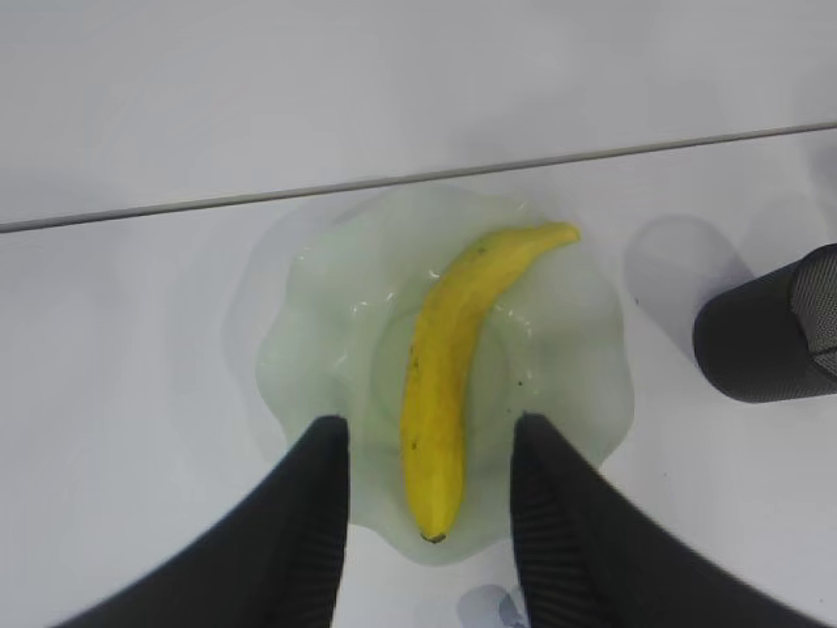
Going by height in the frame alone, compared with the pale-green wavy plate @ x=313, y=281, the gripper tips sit lower.
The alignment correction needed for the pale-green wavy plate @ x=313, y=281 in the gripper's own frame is 6.9cm left and 6.0cm down.
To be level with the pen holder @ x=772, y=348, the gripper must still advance 23.2cm.
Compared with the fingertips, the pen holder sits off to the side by 19.6cm right.
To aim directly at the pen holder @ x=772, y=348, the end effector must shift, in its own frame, down.
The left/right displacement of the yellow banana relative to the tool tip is 1.6cm right.
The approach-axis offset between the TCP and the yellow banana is 24.1cm.
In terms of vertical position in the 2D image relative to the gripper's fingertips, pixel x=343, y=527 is further down.
